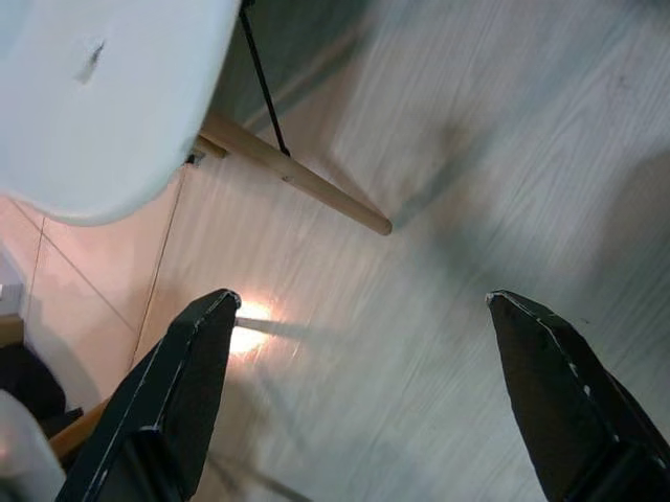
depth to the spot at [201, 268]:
31 inches
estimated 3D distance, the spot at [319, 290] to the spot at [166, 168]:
16 inches
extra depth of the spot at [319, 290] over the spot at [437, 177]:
4 inches
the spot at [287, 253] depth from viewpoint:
27 inches
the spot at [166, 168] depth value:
10 inches
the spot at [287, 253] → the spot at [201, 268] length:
8 inches
